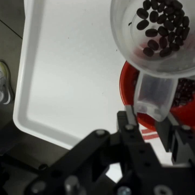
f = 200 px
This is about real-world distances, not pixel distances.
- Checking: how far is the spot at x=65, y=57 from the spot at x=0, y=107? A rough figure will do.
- Measured point to point, the spot at x=65, y=57 and the spot at x=0, y=107 are 51 in apart.
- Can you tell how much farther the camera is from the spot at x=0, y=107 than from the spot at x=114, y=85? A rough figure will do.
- Relative to the spot at x=114, y=85, the spot at x=0, y=107 is further back by 44 in.
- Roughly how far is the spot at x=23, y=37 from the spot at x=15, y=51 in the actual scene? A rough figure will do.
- The estimated distance from the spot at x=15, y=51 to the spot at x=23, y=37 is 41 in.
